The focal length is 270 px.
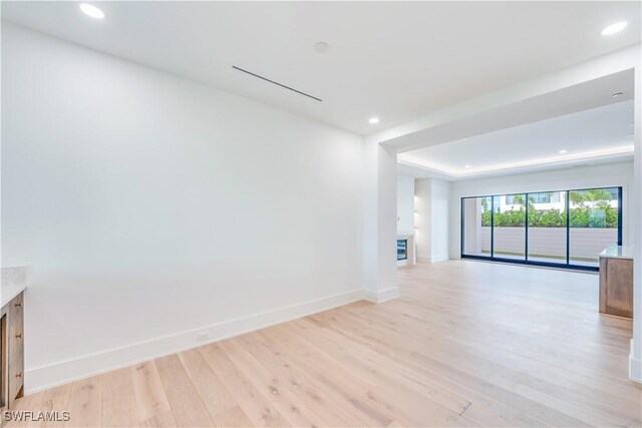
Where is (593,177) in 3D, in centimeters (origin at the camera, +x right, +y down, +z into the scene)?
(691, -92, 676)

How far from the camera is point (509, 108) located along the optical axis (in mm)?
2992

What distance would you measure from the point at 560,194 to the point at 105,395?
1015 cm

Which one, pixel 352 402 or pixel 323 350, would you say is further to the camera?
pixel 323 350

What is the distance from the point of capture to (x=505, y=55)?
237 cm

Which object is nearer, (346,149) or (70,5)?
(70,5)

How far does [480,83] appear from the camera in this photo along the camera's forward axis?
2.83 metres

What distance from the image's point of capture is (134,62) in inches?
99.3

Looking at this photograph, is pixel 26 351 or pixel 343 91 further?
pixel 343 91

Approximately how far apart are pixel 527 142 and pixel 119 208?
6.79 metres

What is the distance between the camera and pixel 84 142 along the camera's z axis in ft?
7.46

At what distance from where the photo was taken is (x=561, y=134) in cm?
484

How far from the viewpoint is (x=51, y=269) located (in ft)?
7.04

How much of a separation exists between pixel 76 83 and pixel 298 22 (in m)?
1.95

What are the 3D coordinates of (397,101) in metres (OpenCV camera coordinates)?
(0.94, -1.38, 3.27)

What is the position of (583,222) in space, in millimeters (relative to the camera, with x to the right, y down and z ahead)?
(7093, 217, 7199)

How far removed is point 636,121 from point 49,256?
4986 mm

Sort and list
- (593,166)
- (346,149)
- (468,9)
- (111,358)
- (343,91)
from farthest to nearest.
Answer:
(593,166), (346,149), (343,91), (111,358), (468,9)

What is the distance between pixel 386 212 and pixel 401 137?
1214 millimetres

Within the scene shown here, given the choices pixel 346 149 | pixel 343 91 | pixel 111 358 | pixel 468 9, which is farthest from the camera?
pixel 346 149

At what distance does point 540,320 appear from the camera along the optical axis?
352 centimetres

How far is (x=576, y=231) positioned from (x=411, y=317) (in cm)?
690

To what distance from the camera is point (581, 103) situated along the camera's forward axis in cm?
286
